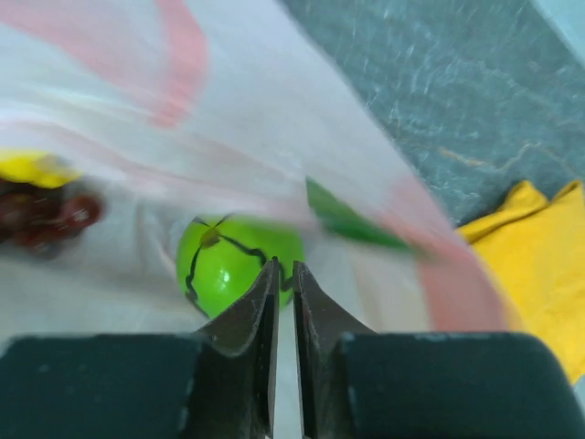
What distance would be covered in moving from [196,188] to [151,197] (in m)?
0.031

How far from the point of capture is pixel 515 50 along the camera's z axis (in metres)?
0.330

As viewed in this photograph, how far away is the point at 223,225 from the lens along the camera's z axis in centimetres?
19.0

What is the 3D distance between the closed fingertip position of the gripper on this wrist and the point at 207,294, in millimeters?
55

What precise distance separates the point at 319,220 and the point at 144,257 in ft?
0.430

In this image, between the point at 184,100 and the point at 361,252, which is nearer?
the point at 184,100

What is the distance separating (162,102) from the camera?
0.789ft

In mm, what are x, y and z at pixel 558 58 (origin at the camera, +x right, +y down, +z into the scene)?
(263, -159, 348)

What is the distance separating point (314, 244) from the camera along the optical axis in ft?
0.932

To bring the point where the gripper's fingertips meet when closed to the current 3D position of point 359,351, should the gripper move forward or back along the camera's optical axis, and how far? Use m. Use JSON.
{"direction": "back", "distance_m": 0.111}

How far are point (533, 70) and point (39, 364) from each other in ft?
1.414

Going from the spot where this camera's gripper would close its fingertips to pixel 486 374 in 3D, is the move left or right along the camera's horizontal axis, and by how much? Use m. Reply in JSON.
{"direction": "right", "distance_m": 0.020}

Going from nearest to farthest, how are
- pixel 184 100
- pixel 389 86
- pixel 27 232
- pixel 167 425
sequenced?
pixel 167 425 < pixel 27 232 < pixel 184 100 < pixel 389 86

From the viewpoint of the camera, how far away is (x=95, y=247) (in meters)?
0.242

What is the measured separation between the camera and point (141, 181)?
0.234 meters

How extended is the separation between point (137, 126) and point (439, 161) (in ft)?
0.829

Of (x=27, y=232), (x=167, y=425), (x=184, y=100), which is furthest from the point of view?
(x=184, y=100)

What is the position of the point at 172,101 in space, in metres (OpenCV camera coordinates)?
(-0.081, -0.081, 0.243)

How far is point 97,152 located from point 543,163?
15.99 inches

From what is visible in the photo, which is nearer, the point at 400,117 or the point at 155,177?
the point at 155,177

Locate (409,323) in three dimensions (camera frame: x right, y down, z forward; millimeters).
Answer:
(104, 90, 312)

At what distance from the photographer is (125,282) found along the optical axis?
0.843 ft

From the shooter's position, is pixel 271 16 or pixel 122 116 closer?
pixel 122 116

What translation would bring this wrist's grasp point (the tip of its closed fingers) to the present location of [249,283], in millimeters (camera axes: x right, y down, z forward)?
(-19, 10, 29)

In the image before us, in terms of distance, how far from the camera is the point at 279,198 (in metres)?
0.264

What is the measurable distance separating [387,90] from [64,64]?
0.234 m

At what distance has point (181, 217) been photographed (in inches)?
9.68
